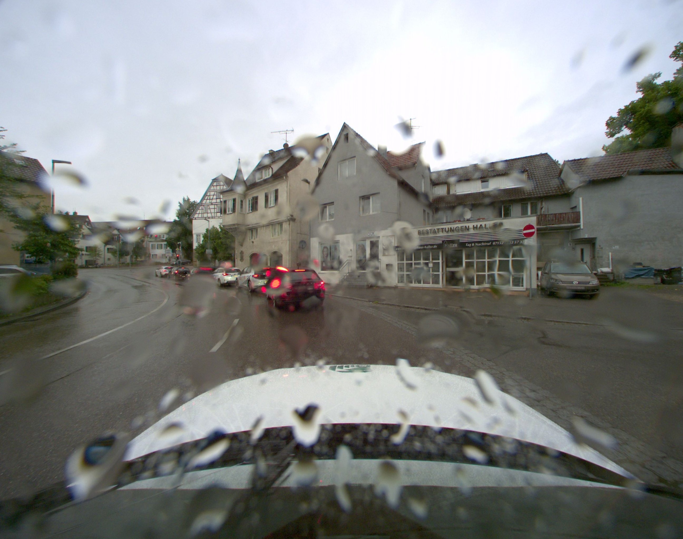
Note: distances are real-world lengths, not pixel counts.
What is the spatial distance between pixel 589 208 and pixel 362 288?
17.7m

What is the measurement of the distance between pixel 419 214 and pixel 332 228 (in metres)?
6.96

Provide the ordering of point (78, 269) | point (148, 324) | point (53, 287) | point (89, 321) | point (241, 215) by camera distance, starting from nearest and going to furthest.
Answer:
point (148, 324) < point (89, 321) < point (53, 287) < point (78, 269) < point (241, 215)

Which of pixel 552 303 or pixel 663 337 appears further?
pixel 552 303

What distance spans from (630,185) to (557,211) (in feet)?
13.3

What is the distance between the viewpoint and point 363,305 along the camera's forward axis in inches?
379

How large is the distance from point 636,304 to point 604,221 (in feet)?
39.1

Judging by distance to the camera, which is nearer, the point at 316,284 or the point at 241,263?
the point at 316,284

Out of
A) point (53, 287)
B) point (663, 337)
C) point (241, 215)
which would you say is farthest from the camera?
point (241, 215)

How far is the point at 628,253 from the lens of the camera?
17542mm

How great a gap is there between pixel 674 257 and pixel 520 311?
1782 cm

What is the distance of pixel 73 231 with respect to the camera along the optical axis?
13.9 m

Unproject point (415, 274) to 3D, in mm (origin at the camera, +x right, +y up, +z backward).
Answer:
(4612, -433, -17042)

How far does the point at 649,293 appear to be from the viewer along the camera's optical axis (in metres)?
12.4

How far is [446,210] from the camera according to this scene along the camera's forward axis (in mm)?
23938

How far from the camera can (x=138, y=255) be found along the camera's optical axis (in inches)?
2842

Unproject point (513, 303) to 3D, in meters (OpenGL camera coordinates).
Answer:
(6.30, -1.32, -9.63)

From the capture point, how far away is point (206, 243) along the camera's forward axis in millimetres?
42108

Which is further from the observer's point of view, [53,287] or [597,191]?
[597,191]

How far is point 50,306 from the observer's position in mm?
10673

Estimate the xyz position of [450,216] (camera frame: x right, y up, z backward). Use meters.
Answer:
(9.72, 4.72, -23.89)

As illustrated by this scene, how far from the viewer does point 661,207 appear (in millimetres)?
16731

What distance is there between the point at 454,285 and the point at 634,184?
46.5ft
